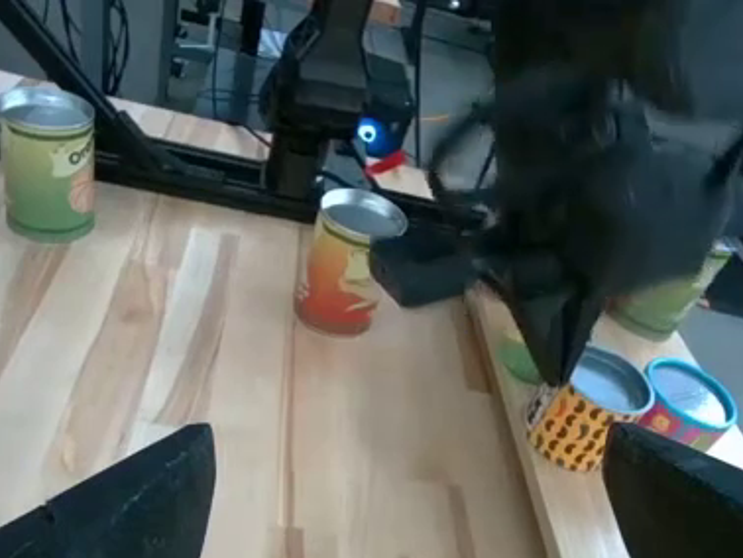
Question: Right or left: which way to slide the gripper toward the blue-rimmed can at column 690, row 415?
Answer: Right

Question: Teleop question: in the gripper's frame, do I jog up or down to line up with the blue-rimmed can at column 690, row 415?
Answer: Down

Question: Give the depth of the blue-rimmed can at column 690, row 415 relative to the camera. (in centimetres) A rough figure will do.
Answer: About 40 cm

